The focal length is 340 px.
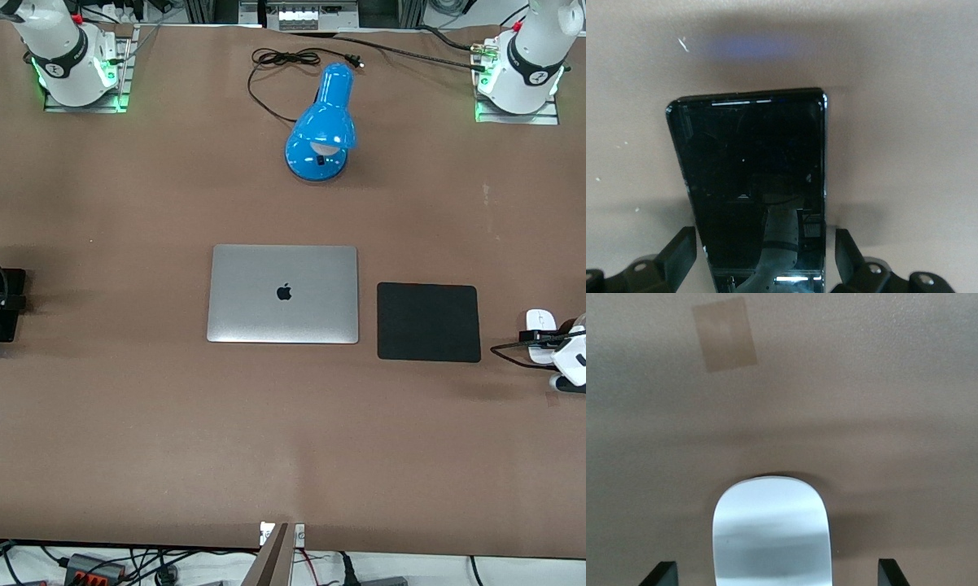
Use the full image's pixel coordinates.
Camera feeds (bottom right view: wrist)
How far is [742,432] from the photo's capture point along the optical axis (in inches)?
6.65

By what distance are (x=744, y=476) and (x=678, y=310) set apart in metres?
0.085

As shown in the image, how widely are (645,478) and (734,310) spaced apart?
9.5cm

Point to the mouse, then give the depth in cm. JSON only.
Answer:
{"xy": [774, 561], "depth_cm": 17.1}

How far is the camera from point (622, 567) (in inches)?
7.59

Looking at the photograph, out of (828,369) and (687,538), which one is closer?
(828,369)

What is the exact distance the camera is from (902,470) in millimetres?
173

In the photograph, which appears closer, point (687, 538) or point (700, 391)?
point (700, 391)

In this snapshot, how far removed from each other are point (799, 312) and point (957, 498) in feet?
0.414

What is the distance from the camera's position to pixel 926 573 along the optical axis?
0.190m

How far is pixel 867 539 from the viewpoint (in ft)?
0.607

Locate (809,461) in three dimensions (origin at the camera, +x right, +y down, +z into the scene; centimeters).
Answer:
(1.4, 1.1, 17.3)

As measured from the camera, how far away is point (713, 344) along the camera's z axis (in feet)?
0.515

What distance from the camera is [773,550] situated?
0.170 metres

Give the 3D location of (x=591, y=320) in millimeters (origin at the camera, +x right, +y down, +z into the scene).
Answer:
(-85, -53, 155)

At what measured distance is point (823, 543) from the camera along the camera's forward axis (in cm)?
17.0
